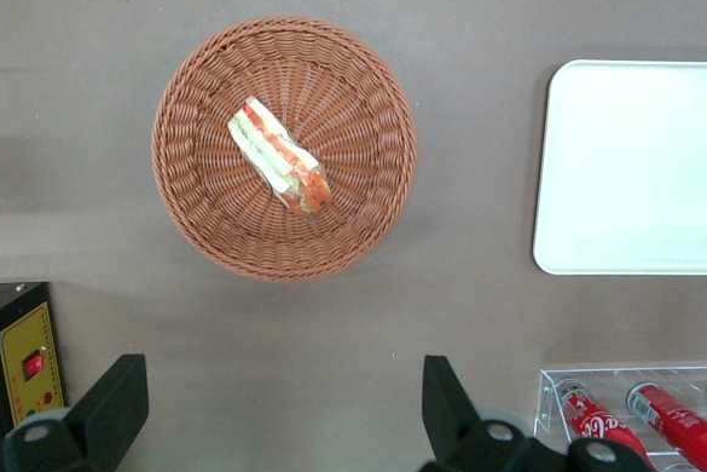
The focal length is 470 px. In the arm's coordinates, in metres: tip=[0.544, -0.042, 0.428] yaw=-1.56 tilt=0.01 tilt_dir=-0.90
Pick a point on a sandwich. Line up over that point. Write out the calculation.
Sandwich: at (279, 155)
Where the gripper would land: (307, 210)
Gap right in the image ≈ -0.025 m
Gap up in the image ≈ 0.059 m
Image right, in the arm's axes = (cos(yaw), sin(yaw)) = (cos(-1.56), sin(-1.56)) = (0.011, -1.000)
Image up, in the arm's axes = (-sin(yaw), cos(yaw)) = (1.000, 0.011)
Move = gap right × image right + gap up × image up = -0.025 × (0.011, -1.000) + 0.059 × (1.000, 0.011) = (0.059, 0.026) m
Target = tip + move = (0.544, -0.042) + (0.059, 0.026) = (0.603, -0.016) m
Distance to move = √(0.059² + 0.026²) = 0.064 m
Lined up to begin with (within 0.02 m)? 0.064 ≥ 0.02, so no
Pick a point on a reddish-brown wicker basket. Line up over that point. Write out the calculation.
Reddish-brown wicker basket: at (195, 206)
Where the gripper would land: (307, 210)
Gap right in the image ≈ -0.133 m
Gap up in the image ≈ -0.003 m
Image right, in the arm's axes = (cos(yaw), sin(yaw)) = (cos(-1.56), sin(-1.56)) = (0.011, -1.000)
Image up, in the arm's axes = (-sin(yaw), cos(yaw)) = (1.000, 0.011)
Move = gap right × image right + gap up × image up = -0.133 × (0.011, -1.000) + (-0.003) × (1.000, 0.011) = (-0.004, 0.133) m
Target = tip + move = (0.544, -0.042) + (-0.004, 0.133) = (0.540, 0.091) m
Distance to move = √((-0.004)² + 0.133²) = 0.133 m
Lined up to begin with (within 0.02 m)? 0.133 ≥ 0.02, so no
